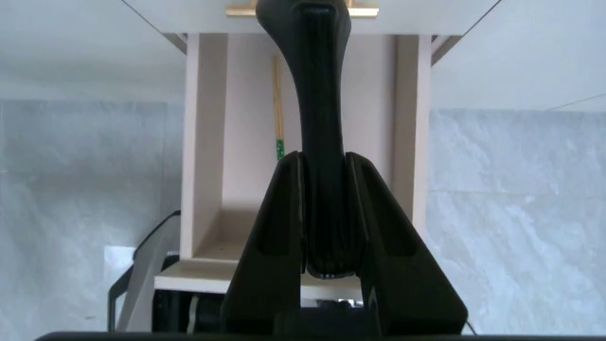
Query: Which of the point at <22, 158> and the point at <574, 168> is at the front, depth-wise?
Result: point at <574, 168>
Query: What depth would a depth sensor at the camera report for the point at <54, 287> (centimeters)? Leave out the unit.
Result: 101.1
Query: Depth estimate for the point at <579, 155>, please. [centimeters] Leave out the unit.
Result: 82.8
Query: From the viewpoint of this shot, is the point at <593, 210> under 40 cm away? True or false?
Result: False
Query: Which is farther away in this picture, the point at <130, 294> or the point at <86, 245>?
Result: point at <86, 245>
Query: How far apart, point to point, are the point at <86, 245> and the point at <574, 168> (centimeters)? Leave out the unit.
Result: 146.7
